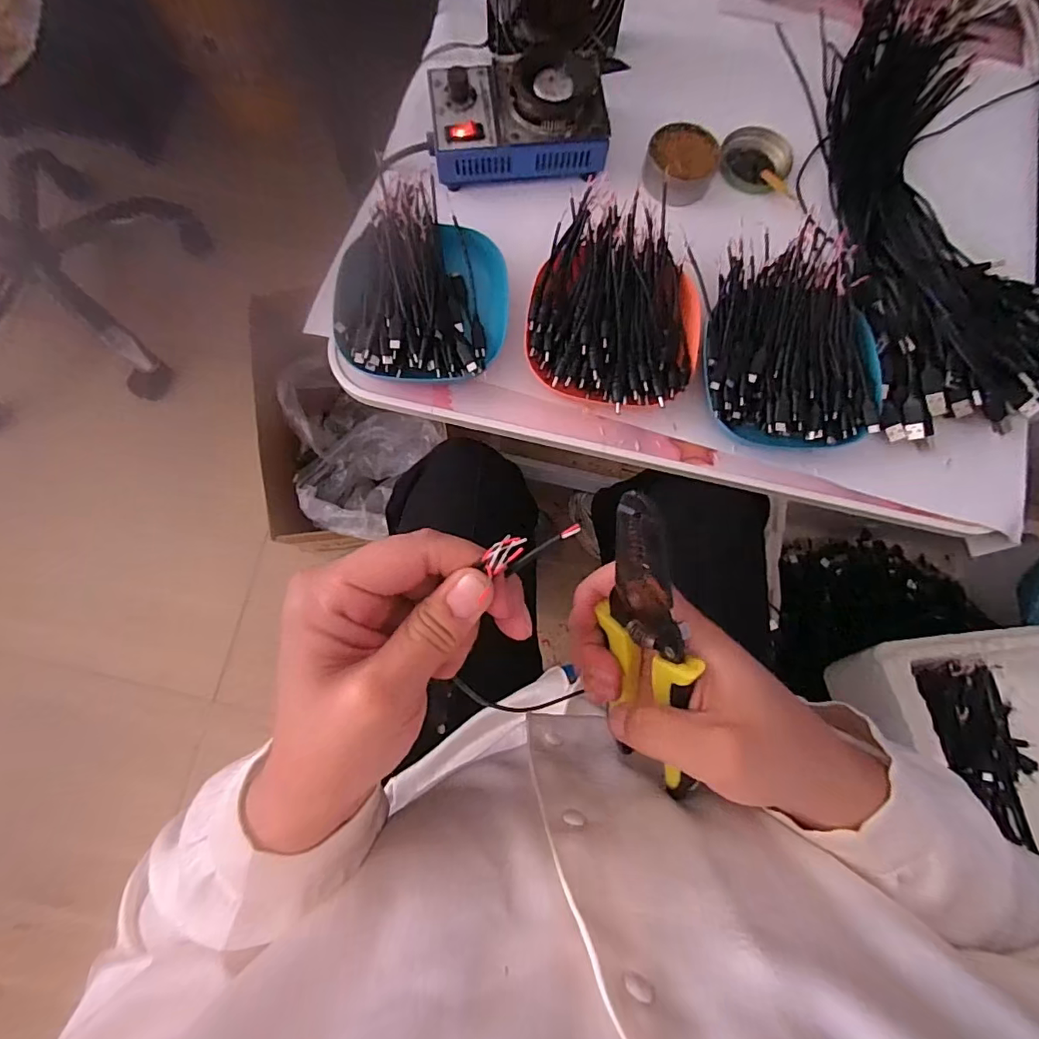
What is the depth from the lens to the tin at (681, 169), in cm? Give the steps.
Opposite edges: (680, 122), (680, 207)
Actual size parallel to the image plane: about 7.8 cm
Size in pixels = 207 - 122 = 85 px
Focal length: about 520 px
Distance from the camera = focal length * actual size / size in pixels = 520 * 7.8 / 85 = 47.7 cm
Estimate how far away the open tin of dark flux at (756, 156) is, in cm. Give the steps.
Opposite edges: (720, 159), (793, 159)
Actual size parallel to the image plane: about 7.0 cm
Size in pixels = 793 - 720 = 73 px
Distance from the camera = focal length * actual size / size in pixels = 520 * 7.0 / 73 = 49.9 cm
